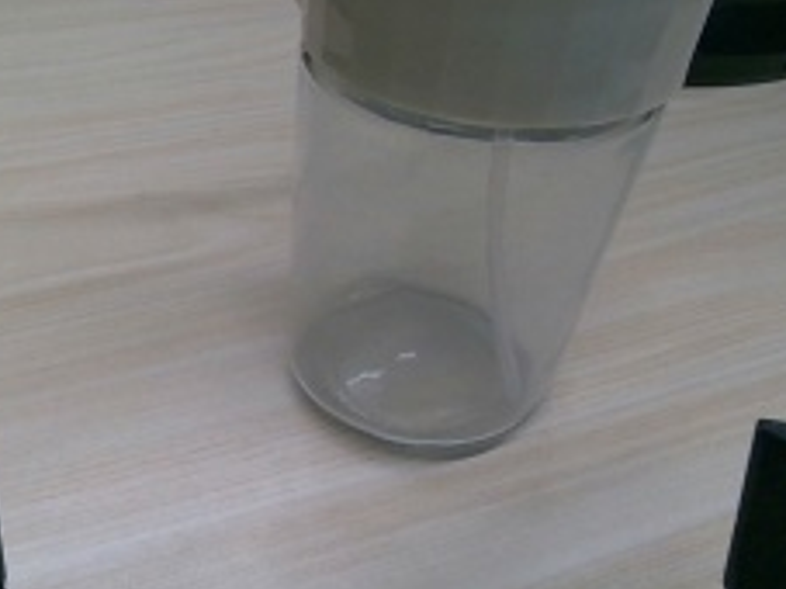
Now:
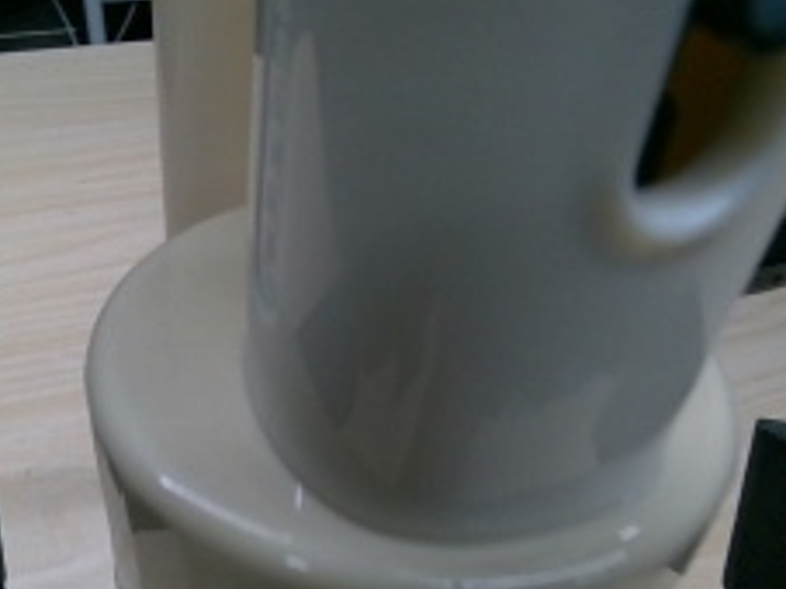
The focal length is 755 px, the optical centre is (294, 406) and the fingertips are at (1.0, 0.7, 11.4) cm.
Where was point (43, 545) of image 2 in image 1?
[161, 239]
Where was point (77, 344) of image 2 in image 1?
[169, 113]
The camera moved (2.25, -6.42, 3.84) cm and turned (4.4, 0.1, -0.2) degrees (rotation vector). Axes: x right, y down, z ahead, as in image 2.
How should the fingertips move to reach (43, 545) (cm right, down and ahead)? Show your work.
Same point in image 1: (161, 239)
Lens distortion: small
With the camera's turn undone = (161, 239) rotated by (-4.4, -0.1, 0.2) degrees = (162, 298)
Shift in y = 298 - 545 = -247 px
Pixels from centre = 298 - 406 = -108 px
Depth = (focal length * move down - pixels from centre * move ahead) / shift = (755 * (-6.42) - (-108) * 3.84) / (-247) = (-4847.1 - (-414.72)) / (-247) = -4432.38 / (-247) = 17.9 cm
Right of the camera = (x - centre x) * depth / focal length = (43 - 294) * 17.9 / 755 = -6.0 cm
Down from the camera = (y - centre y) * depth / focal length = (545 - 406) * 17.9 / 755 = 3.3 cm
From the fingertips = (right, down, depth) - fingertips = (-6.0, 3.3, 17.9) - (1.0, 0.7, 11.4) = (-7.0, 2.6, 6.5) cm
Between the fingers? no
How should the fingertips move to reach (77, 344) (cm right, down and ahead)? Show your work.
Same point in image 1: (169, 113)
Lens distortion: small
With the camera's turn undone = (169, 113) rotated by (-4.4, -0.1, 0.2) degrees = (172, 177)
Shift in y = 177 - 344 = -167 px
Pixels from centre = 177 - 406 = -229 px
Depth = (focal length * move down - pixels from centre * move ahead) / shift = (755 * (-6.42) - (-229) * 3.84) / (-167) = (-4847.1 - (-879.36)) / (-167) = -3967.74 / (-167) = 23.8 cm
Right of the camera = (x - centre x) * depth / focal length = (77 - 294) * 23.8 / 755 = -6.8 cm
Down from the camera = (y - centre y) * depth / focal length = (344 - 406) * 23.8 / 755 = -2.0 cm
From the fingertips = (right, down, depth) - fingertips = (-6.8, -2.0, 23.8) - (1.0, 0.7, 11.4) = (-7.8, -2.7, 12.4) cm
Between the fingers? no
